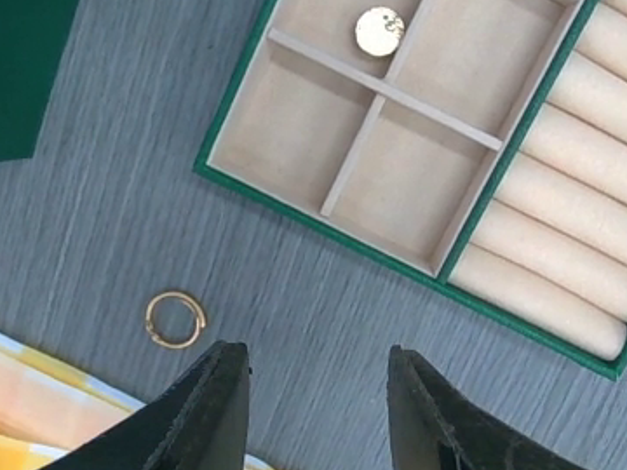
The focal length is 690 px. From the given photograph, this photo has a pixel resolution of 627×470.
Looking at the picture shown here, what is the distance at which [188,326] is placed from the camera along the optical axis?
25.5 centimetres

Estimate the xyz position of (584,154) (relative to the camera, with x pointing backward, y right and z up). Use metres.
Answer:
(-0.211, 0.084, 0.025)

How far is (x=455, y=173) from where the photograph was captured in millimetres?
230

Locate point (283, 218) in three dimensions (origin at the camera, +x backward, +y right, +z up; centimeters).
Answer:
(-24.4, -1.1, 0.6)

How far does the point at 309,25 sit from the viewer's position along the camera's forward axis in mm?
227

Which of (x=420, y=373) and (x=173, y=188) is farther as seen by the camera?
(x=173, y=188)

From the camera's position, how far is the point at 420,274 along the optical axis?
0.219 metres

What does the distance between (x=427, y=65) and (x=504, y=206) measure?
5.2 centimetres

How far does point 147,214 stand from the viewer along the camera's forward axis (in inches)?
9.83

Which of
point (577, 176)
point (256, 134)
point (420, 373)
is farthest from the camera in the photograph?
point (256, 134)

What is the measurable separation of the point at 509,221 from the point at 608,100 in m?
0.047

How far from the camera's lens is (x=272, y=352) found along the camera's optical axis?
25.3cm

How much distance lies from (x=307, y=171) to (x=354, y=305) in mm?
51

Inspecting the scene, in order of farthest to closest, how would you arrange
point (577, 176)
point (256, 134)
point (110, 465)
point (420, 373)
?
point (256, 134), point (577, 176), point (420, 373), point (110, 465)

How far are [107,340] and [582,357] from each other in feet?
0.561

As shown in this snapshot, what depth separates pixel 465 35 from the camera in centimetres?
22.2

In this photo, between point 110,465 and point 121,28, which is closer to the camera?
point 110,465

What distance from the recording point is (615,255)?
0.707 feet

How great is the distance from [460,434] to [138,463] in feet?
0.137

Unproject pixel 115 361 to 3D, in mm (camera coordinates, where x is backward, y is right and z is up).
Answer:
(-261, -75, -48)

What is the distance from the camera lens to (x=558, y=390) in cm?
24.4

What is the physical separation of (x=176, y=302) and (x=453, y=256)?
0.340 ft

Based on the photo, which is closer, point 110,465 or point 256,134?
point 110,465
